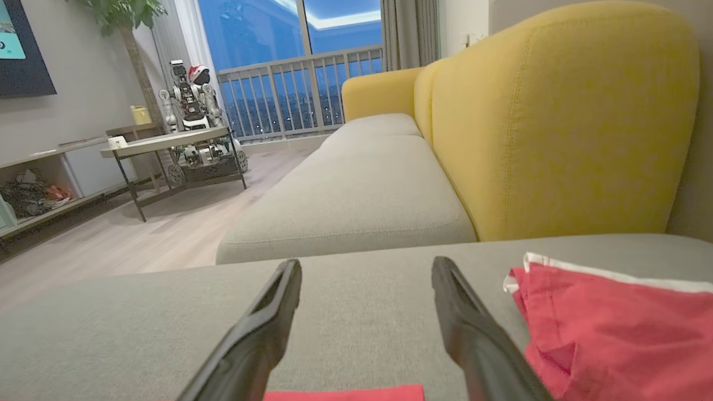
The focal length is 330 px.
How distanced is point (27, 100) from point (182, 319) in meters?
2.858

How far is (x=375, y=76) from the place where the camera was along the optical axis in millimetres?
2505

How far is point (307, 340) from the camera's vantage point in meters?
0.310

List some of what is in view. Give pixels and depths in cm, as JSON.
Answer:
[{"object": "yellow backrest", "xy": [560, 107], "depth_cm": 46.9}]

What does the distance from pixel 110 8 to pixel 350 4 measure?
215.0cm

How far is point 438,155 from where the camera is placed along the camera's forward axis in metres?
1.220

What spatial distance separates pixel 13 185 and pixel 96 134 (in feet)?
2.547

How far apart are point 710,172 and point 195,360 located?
684 mm

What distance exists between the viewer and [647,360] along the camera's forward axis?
0.608 feet

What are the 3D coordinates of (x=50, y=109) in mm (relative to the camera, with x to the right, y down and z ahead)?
(-2207, -662, 2336)

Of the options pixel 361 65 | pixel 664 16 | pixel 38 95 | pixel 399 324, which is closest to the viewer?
pixel 399 324

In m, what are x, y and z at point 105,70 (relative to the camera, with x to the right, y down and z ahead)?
(-2.152, -1.120, 2.810)

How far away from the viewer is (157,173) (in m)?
2.684

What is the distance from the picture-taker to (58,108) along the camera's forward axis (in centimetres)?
239.5

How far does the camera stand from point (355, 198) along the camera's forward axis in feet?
2.461

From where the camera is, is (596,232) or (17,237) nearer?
(596,232)

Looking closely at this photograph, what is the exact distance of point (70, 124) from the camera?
8.049 ft

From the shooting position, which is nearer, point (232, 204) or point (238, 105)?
point (232, 204)
